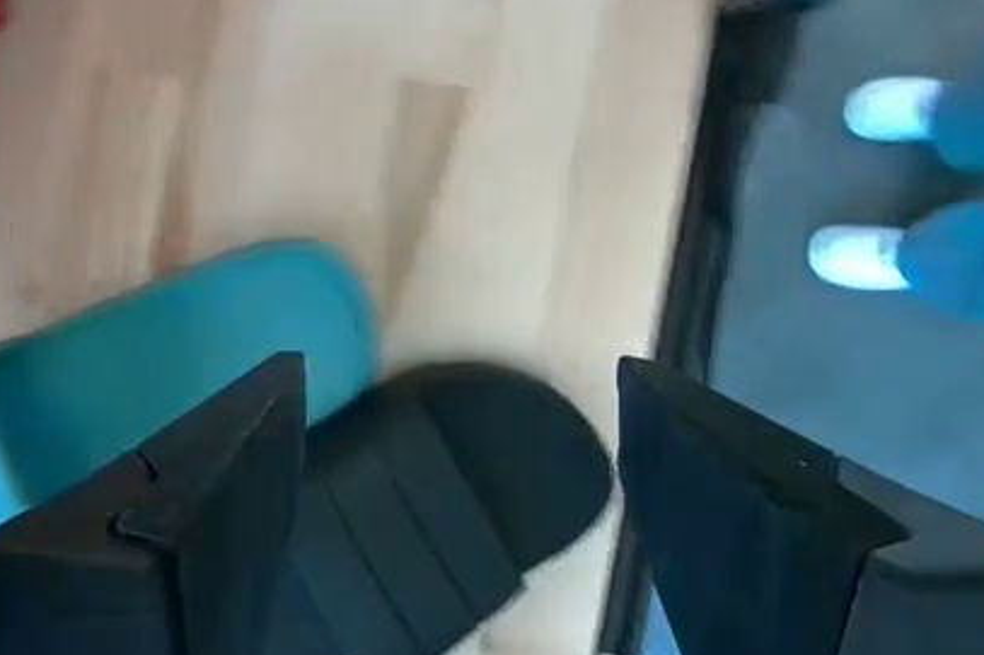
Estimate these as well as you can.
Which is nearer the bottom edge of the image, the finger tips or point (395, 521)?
Point (395, 521) is closer to the bottom edge than the finger tips.
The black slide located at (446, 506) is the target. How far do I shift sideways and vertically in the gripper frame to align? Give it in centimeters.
Go 0.7 centimeters to the right and 14.4 centimeters down.
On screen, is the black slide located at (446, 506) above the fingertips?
No.
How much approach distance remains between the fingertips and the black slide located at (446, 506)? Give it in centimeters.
About 16.3 centimeters, forward only.
